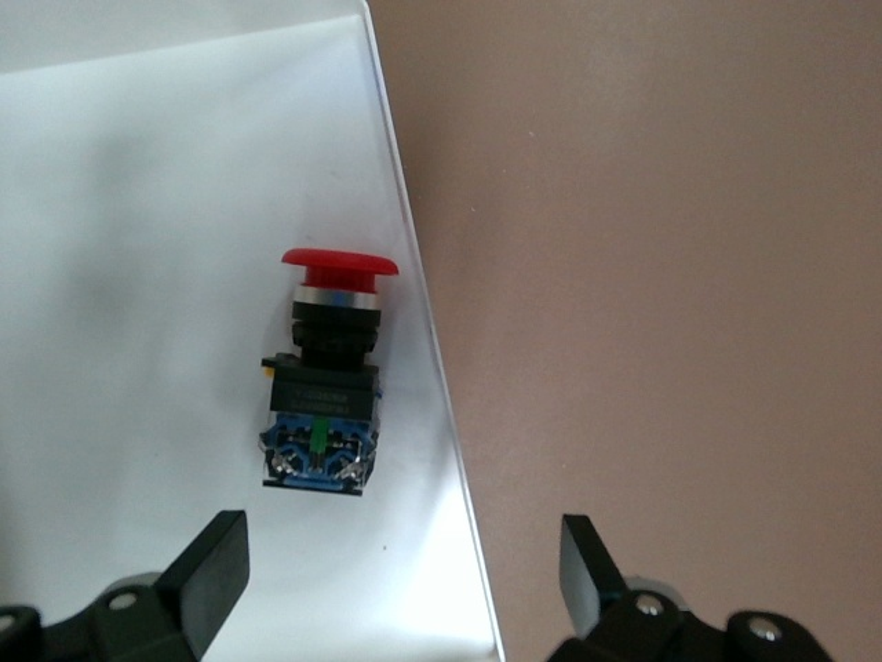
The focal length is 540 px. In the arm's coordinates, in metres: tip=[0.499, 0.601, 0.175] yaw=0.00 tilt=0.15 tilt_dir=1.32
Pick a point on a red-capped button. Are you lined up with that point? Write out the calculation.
Red-capped button: pixel (332, 269)
Going straight down, the gripper lands at: (411, 492)
Gap right in the picture ≈ -0.024 m
Gap up in the picture ≈ 0.081 m
Picture right, in the arm's axes = (cos(yaw), sin(yaw)) = (cos(0.00), sin(0.00)) = (1.000, 0.000)
Picture up, in the arm's axes = (-sin(yaw), cos(yaw)) = (0.000, 1.000)
Move = gap right · picture right + gap up · picture up = -0.024 · (1.000, 0.000) + 0.081 · (0.000, 1.000) = (-0.024, 0.081) m
New position = tip + move = (0.499, 0.601) + (-0.024, 0.081) = (0.475, 0.682) m
Distance to move = √((-0.024)² + 0.081²) = 0.084 m
Lined up (within 0.02 m)? 0.084 ≥ 0.02, so no
